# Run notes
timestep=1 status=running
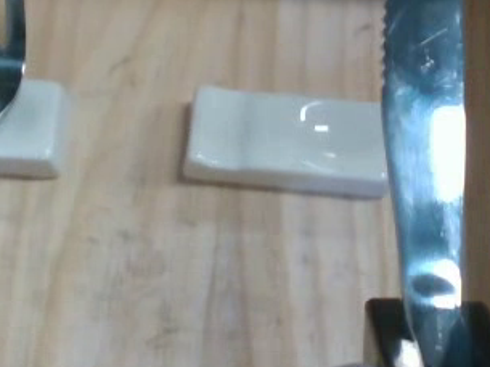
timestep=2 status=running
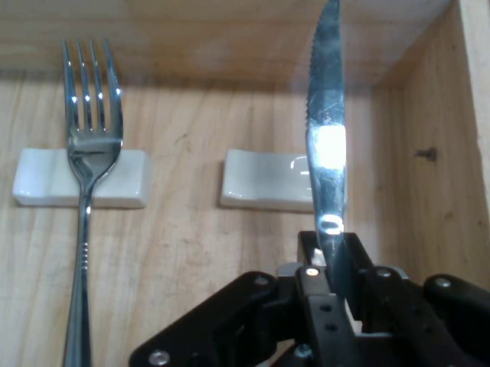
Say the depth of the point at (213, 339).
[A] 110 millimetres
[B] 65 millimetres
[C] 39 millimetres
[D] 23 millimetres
[A]
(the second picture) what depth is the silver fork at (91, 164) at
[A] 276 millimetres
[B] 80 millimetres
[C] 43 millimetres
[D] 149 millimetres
[A]
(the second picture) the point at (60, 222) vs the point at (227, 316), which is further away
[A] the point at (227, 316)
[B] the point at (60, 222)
[B]
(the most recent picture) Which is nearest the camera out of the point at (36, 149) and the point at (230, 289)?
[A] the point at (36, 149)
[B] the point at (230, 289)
[B]
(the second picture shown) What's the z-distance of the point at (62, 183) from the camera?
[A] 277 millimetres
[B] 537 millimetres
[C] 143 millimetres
[A]
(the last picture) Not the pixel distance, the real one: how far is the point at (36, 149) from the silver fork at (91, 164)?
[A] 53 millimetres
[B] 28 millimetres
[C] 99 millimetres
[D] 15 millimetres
[A]
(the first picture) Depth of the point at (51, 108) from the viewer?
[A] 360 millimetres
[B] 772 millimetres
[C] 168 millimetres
[A]
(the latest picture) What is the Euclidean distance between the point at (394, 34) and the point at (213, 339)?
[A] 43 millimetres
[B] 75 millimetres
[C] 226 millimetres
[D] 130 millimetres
[C]
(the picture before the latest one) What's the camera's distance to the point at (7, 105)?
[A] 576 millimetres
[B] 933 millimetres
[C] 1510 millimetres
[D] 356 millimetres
[D]
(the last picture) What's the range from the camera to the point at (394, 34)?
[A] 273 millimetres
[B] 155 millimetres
[A]
